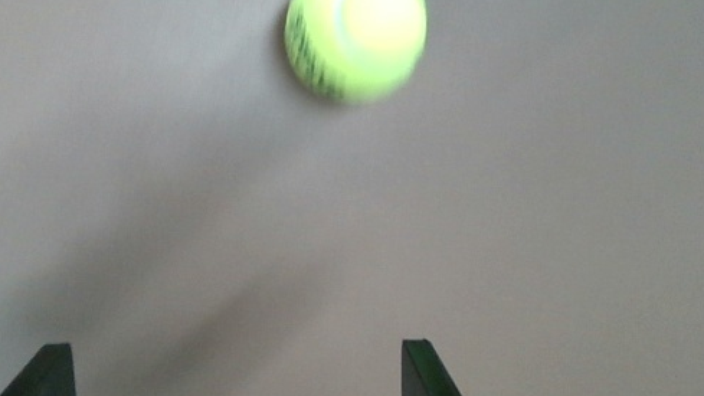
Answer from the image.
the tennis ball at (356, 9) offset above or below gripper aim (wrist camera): 4.4 inches up
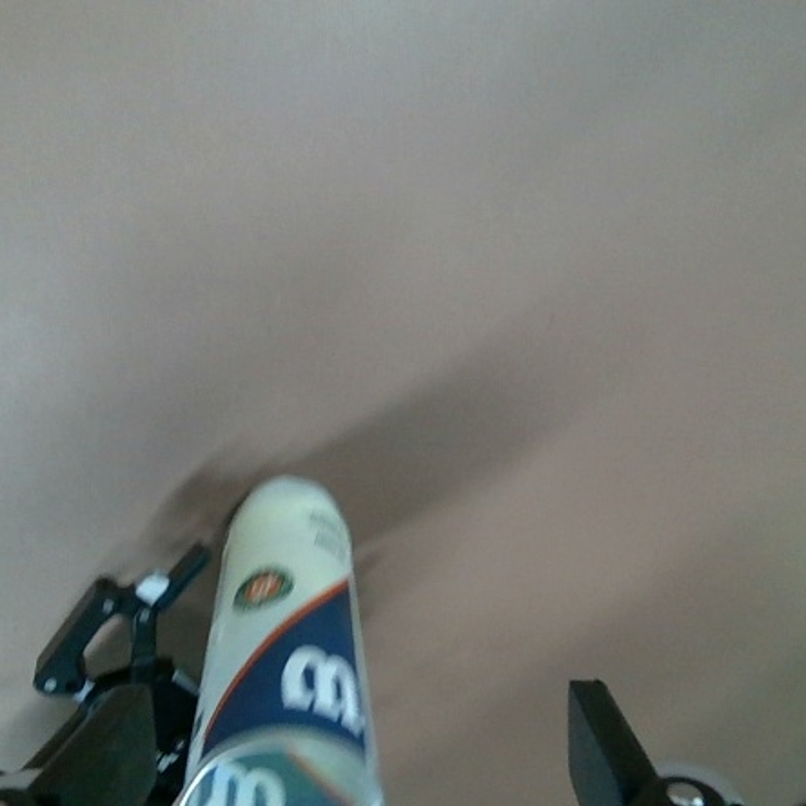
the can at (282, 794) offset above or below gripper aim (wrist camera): 4.3 inches down
